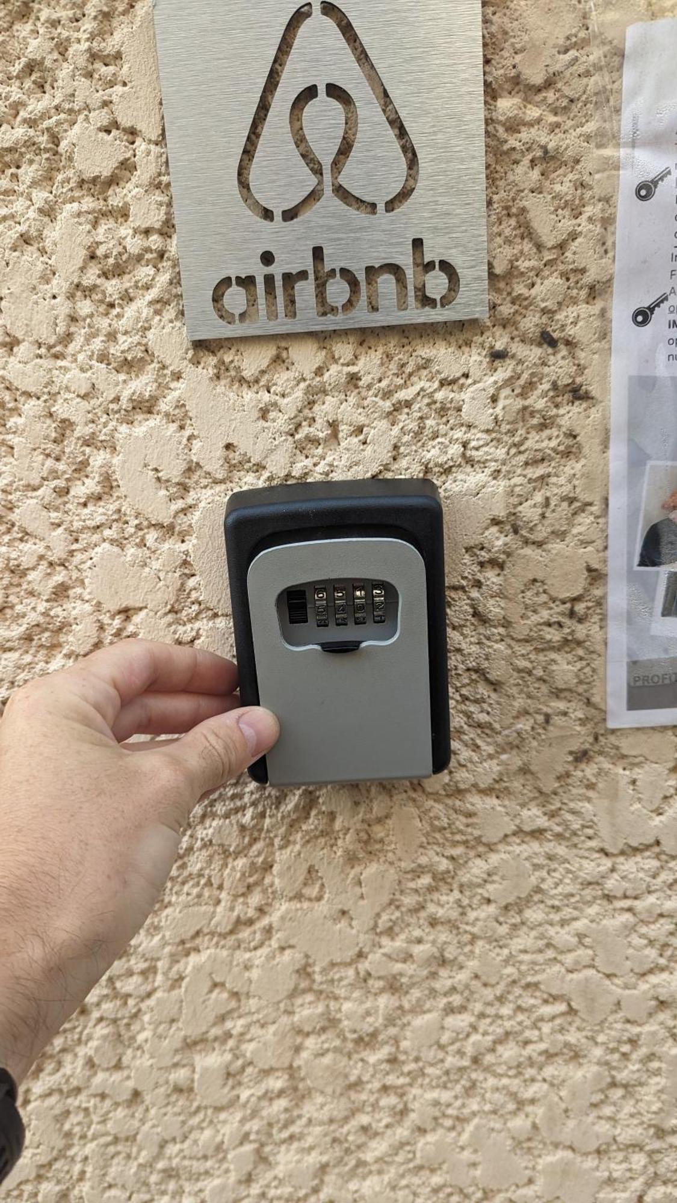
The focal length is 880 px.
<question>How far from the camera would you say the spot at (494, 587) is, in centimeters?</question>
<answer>Approximately 38.2 centimeters.</answer>
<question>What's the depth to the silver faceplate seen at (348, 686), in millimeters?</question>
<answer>Estimated at 347 millimeters.</answer>
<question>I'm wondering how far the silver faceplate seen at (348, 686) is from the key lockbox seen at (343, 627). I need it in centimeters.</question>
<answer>They're about 2.3 centimeters apart.</answer>
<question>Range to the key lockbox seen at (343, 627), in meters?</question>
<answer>Around 0.345 meters.</answer>
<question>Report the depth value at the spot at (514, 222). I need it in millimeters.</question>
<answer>Around 357 millimeters.</answer>
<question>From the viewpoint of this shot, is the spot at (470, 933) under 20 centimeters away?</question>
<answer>no</answer>
